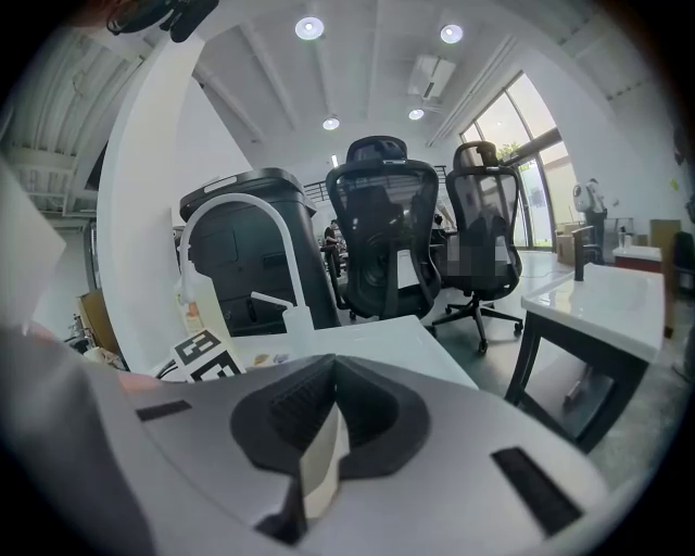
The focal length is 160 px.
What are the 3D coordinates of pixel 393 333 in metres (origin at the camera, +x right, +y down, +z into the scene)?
(0.117, 0.126, 0.340)

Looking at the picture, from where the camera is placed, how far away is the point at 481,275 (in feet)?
2.343

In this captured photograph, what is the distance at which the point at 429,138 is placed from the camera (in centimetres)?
427.7

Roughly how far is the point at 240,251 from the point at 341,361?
56.7 cm

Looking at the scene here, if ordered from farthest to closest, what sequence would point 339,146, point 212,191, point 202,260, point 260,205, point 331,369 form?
point 339,146
point 202,260
point 212,191
point 260,205
point 331,369

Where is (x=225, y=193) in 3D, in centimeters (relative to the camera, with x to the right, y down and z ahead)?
(-38.6, -27.8, 45.0)

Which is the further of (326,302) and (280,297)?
(326,302)

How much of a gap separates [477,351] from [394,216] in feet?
2.964

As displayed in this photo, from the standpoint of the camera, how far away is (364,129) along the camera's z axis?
4161mm

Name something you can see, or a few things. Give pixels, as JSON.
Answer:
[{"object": "handle", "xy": [324, 462]}]

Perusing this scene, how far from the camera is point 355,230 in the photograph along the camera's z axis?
0.655 metres

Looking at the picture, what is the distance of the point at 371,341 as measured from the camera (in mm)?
335

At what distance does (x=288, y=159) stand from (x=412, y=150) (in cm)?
418.9

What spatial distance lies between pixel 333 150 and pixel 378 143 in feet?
17.675

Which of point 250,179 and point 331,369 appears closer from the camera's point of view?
point 331,369

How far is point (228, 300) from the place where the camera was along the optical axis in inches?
20.82

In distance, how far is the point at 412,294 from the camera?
2.211 ft

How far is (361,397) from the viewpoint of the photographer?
78 mm
